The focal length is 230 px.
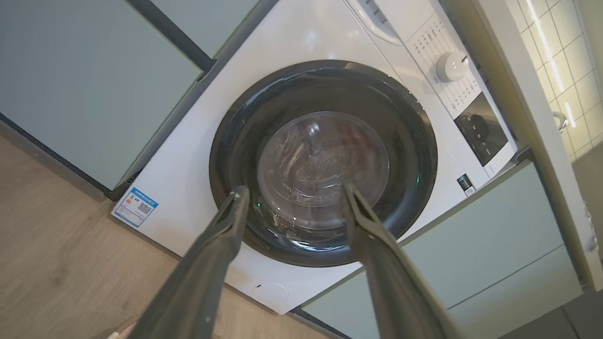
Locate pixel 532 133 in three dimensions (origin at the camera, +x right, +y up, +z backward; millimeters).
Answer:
(549, 71, -520)

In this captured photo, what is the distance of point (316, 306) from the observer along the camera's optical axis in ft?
2.451

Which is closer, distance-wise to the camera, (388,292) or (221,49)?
(388,292)

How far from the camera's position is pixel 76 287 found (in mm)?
436

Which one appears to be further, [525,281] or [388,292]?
[525,281]

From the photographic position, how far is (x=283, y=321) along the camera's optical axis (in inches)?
29.99

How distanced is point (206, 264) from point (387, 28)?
463mm

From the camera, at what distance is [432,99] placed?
0.455 metres

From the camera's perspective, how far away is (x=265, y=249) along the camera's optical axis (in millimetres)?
559

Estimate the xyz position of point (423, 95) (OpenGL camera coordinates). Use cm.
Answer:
(24.4, 13.4, -45.1)

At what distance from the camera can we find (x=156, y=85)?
1.425 ft

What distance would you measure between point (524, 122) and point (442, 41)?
0.301 meters

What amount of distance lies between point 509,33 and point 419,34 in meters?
0.187

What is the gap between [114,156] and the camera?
0.503 metres

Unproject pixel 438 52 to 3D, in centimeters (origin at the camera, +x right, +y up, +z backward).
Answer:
(26.2, 21.0, -42.7)

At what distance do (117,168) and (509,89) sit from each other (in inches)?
35.09

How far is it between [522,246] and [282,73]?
0.863 metres

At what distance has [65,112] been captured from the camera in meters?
0.457

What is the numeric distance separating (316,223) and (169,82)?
444 mm

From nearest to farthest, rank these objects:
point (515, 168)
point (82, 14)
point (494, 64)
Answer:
point (82, 14) < point (494, 64) < point (515, 168)

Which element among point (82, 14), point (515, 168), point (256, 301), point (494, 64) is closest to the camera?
point (82, 14)

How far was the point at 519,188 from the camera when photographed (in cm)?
57.2

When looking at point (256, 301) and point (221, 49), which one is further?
point (256, 301)
